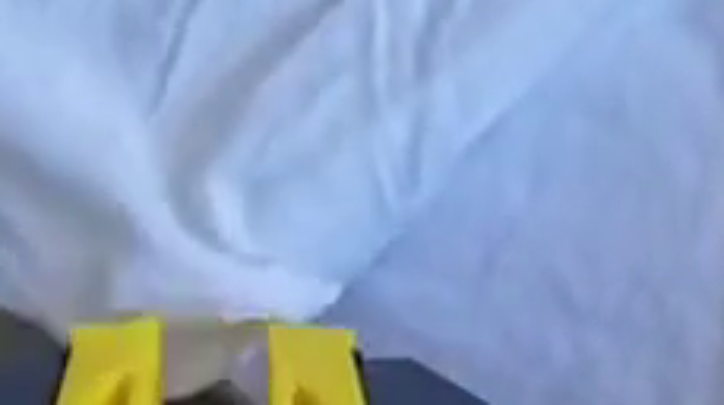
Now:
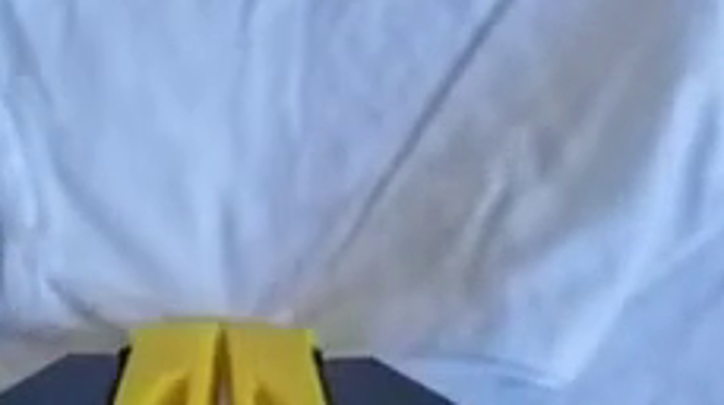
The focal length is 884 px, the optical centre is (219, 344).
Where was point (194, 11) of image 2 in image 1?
out of view
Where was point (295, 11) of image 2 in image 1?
out of view
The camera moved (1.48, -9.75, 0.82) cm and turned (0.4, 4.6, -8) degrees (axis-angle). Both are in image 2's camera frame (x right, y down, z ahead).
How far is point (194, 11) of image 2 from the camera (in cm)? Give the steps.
In image 1: out of view, so can't triangulate
Depth: about 20.1 cm
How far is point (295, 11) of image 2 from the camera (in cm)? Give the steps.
In image 1: out of view, so can't triangulate
Depth: about 19.5 cm
